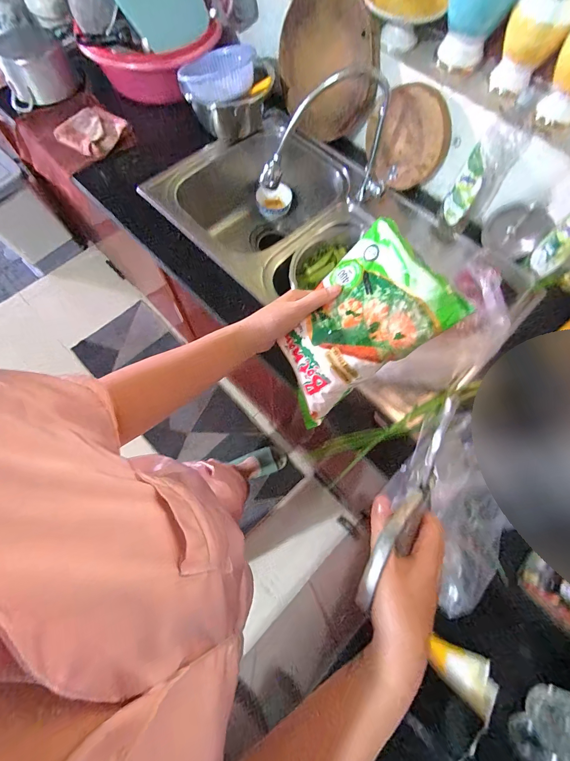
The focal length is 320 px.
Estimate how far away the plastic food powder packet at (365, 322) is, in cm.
38.1
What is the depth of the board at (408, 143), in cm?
75.8
